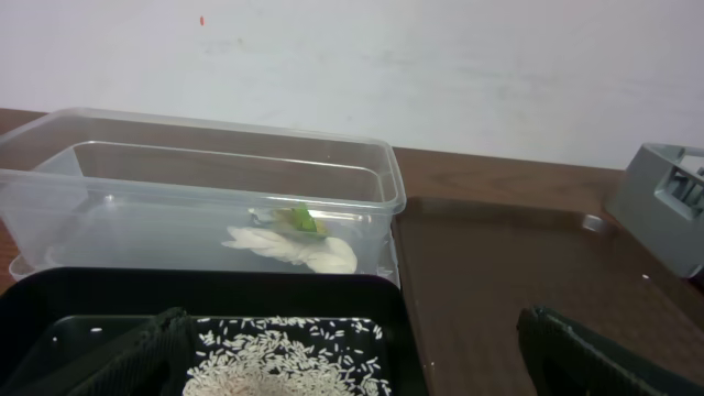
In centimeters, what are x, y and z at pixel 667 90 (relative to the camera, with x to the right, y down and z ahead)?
(52.2, -18.1, 59.0)

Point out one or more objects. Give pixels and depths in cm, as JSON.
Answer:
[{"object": "black tray", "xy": [66, 297], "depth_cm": 26.2}, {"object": "tub", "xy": [199, 165], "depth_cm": 37.3}]

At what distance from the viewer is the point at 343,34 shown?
526 mm

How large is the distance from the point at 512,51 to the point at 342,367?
520mm

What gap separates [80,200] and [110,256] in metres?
0.06

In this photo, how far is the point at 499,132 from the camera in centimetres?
61.6

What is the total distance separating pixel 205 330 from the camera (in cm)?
27.1

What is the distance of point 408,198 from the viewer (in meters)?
0.45

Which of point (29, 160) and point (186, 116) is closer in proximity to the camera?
point (29, 160)

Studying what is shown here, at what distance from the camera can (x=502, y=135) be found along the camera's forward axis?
0.62m

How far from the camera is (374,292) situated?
28.9 centimetres

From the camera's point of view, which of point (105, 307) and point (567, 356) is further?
point (105, 307)

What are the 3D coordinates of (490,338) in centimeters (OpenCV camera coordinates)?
(11.3, 11.6, 29.6)

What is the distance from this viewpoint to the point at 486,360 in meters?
0.28

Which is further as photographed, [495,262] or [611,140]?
[611,140]

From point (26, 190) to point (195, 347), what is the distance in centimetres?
16.1

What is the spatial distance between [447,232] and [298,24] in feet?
1.19

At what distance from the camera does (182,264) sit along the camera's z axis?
0.30m
